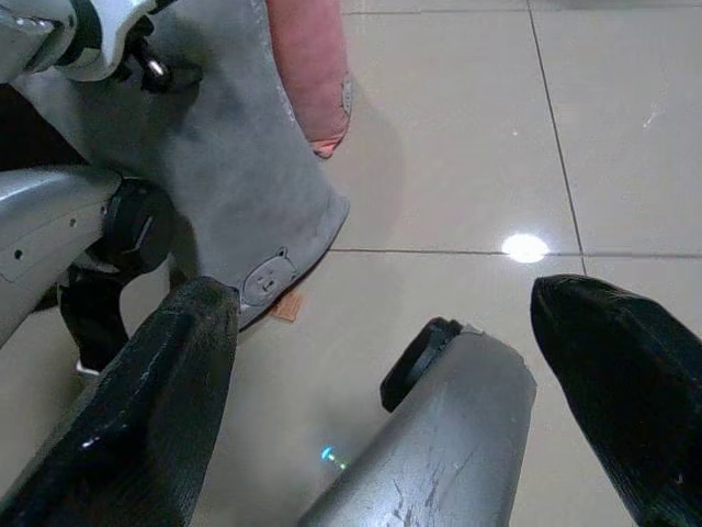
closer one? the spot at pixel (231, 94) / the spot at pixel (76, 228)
The spot at pixel (76, 228)

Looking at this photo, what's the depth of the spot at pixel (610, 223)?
25 inches

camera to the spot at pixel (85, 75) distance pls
11 inches

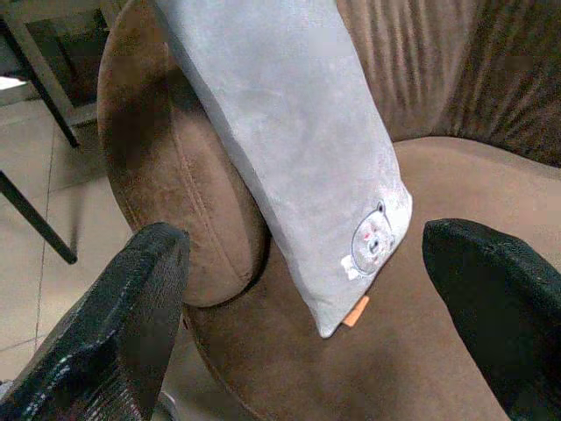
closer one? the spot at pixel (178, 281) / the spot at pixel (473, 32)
The spot at pixel (178, 281)

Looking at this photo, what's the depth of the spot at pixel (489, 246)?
3 inches

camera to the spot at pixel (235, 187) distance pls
16 inches

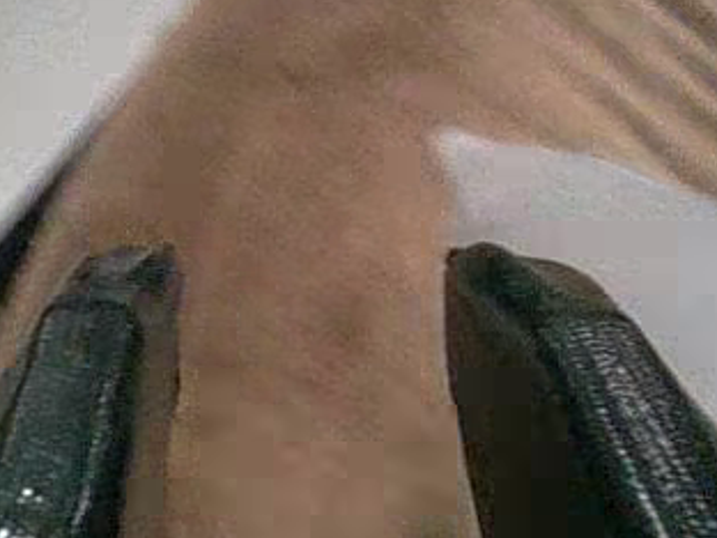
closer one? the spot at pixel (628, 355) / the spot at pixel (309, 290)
The spot at pixel (628, 355)

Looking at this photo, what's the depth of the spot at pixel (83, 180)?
12 inches

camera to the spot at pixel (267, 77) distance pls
13 inches

